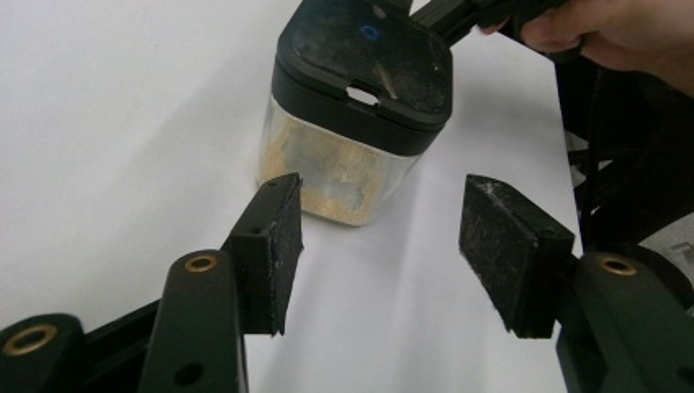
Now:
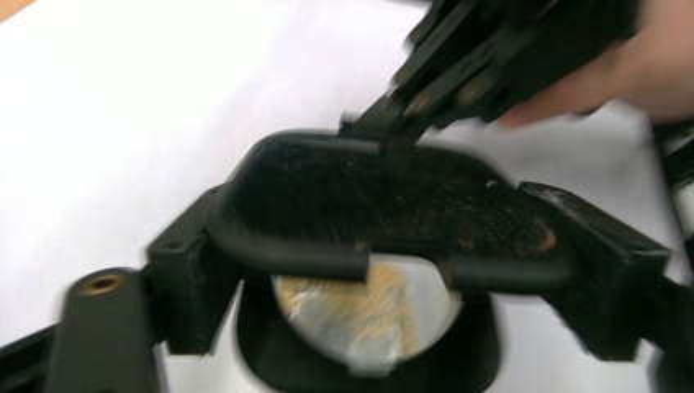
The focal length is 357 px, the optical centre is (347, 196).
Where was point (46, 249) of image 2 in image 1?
[42, 95]
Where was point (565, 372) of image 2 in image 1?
hidden
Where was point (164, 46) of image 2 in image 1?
out of view
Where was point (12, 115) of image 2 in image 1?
out of view
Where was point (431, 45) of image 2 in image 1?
out of view
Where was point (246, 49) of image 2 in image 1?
out of view
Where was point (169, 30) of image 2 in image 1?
out of view
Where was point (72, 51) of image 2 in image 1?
out of view
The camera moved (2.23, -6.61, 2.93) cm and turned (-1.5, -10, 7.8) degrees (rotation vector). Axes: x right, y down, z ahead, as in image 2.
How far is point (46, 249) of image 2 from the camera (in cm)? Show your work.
Match in image 1: (42, 95)
Lens distortion: small
Corrected for the turn = (42, 95) rotated by (1.5, 10, -7.8) degrees = (126, 131)
Parallax in y = 131 - 249 = -118 px
Pixels from centre = 131 - 196 = -65 px
Depth = (focal length * move down - pixels from centre * move ahead) / parallax = (357 * (-6.61) - (-65) * 2.93) / (-118) = (-2359.77 - (-190.45)) / (-118) = -2169.32 / (-118) = 18.4 cm
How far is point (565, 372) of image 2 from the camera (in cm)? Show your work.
Match in image 1: hidden, so can't triangulate
Depth by eye ≈ 17.4 cm
